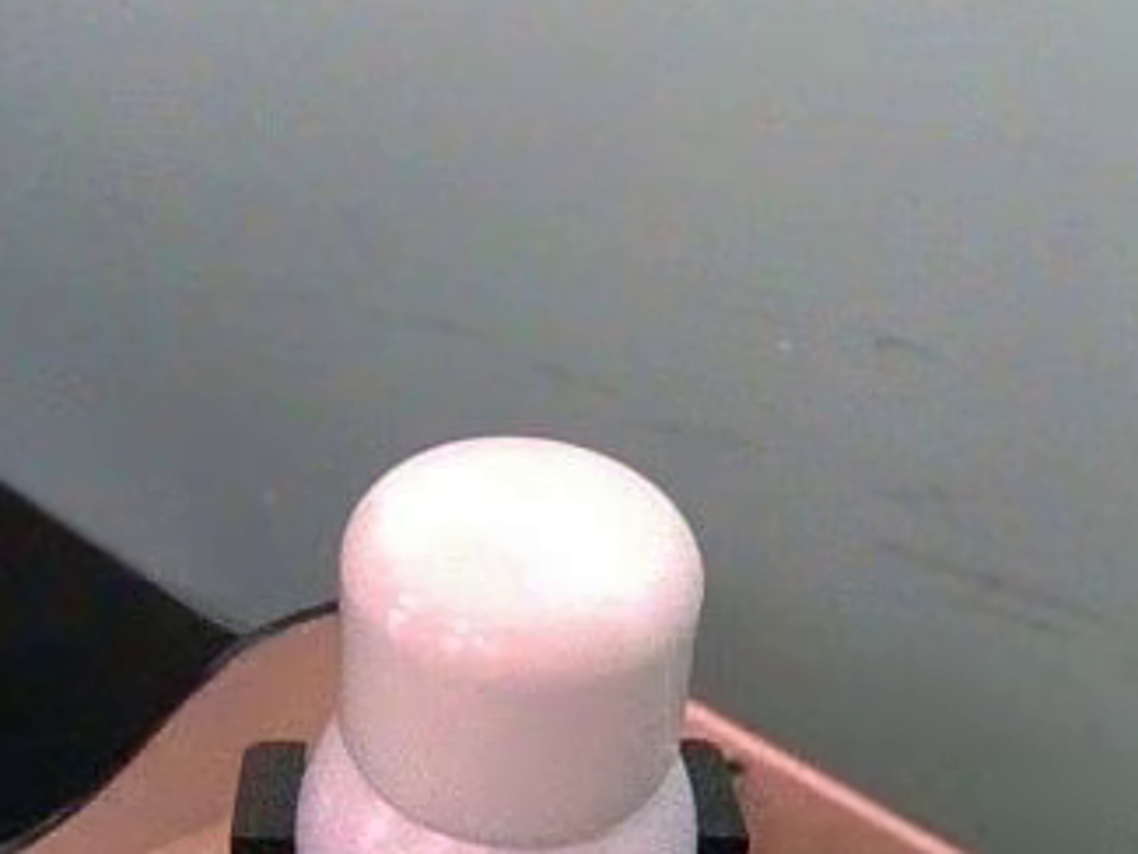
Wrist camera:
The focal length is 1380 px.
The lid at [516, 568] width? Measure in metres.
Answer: About 0.031 m, judging by the image.
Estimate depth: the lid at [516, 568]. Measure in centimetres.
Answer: Approximately 11.9 cm.
